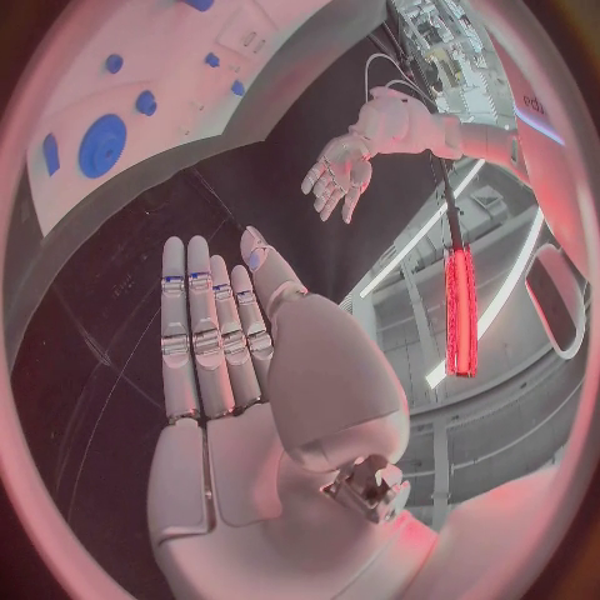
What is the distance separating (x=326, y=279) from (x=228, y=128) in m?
1.172

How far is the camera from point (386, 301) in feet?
9.661

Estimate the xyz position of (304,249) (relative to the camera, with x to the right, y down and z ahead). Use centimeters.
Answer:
(6.9, -28.6, 117.8)

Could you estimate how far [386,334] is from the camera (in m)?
2.695

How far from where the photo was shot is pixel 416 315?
2.118 meters

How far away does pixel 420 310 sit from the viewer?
6.938 feet

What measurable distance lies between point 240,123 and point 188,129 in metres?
0.170

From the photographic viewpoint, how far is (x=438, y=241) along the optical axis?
273.5 centimetres

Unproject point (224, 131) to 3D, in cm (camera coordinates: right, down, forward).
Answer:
(-14.2, -27.2, 25.9)

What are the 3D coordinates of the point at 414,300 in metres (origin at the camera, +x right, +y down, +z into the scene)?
(1.846, 0.013, 2.221)

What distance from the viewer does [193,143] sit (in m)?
0.202

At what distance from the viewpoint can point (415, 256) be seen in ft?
10.090

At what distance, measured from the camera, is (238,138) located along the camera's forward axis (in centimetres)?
33.2

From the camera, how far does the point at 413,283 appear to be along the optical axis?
7.663 ft
